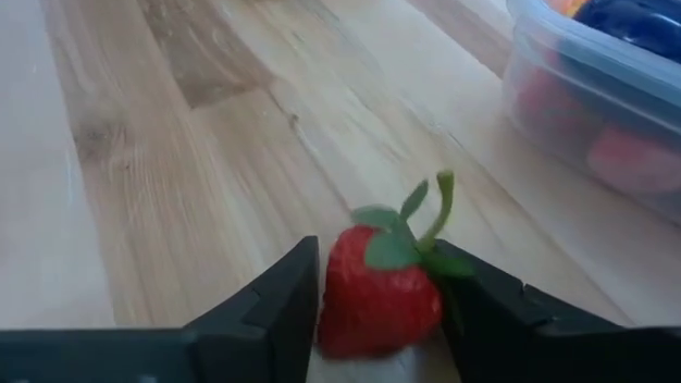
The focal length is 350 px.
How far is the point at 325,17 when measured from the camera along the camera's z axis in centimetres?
13.8

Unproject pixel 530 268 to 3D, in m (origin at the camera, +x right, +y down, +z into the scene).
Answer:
(0.050, 0.020, 0.092)

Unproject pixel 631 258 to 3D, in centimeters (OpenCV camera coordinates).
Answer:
(7.9, 1.8, 9.5)

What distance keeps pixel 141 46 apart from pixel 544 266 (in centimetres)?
14.6

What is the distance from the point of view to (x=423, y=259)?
0.278 ft

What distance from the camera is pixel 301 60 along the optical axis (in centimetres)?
12.5

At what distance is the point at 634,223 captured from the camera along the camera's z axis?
0.10m

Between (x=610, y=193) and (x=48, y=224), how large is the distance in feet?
0.51

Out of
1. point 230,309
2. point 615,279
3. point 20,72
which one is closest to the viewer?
point 230,309

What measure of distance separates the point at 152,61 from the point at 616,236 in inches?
6.09

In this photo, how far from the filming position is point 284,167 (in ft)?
0.34

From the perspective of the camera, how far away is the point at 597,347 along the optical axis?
0.04 metres

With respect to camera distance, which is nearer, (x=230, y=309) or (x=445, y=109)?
(x=230, y=309)

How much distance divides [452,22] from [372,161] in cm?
7.8

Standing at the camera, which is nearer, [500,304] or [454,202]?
[500,304]

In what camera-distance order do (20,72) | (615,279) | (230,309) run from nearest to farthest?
(230,309) → (615,279) → (20,72)

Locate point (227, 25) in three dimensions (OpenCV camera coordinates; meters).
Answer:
(-0.042, -0.062, 0.132)

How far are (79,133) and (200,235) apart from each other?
53mm

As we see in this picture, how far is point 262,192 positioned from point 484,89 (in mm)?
85

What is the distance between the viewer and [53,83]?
11.3 centimetres

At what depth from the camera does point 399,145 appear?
0.11m

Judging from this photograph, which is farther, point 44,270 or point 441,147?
point 441,147

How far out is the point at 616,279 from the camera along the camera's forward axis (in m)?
0.09
